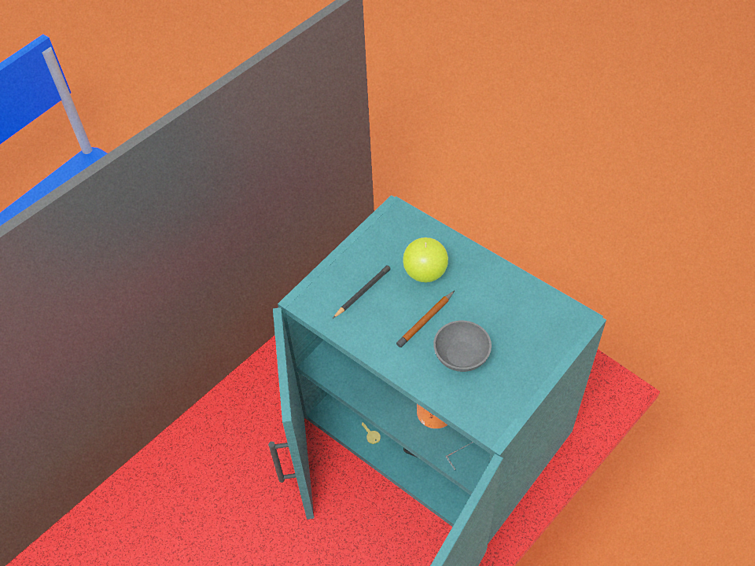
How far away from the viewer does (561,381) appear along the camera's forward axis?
1413 mm

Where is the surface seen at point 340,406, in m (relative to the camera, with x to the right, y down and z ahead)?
(-0.074, 0.246, 1.801)

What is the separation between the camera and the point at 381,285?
1.510 m

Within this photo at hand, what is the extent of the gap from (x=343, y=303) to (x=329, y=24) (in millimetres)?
553

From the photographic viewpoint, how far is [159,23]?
11.942 feet

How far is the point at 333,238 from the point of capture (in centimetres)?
214.1

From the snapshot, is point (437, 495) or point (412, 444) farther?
point (437, 495)

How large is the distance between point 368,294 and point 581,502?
1.191m

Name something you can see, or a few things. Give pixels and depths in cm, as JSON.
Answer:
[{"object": "marker", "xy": [424, 320], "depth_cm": 145.3}, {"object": "key", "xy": [372, 435], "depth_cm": 175.6}]

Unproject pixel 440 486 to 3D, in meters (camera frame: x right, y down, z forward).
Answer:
(0.117, 0.381, 1.694)

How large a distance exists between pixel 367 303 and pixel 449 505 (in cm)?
44.4

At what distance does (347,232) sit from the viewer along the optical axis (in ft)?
7.136

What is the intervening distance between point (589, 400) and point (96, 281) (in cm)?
97.2

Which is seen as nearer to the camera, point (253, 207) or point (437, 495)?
point (437, 495)

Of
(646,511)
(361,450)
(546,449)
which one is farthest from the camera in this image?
(646,511)

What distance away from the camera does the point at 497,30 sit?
3.548 meters

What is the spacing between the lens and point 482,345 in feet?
4.658

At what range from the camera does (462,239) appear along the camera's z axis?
1.563 metres
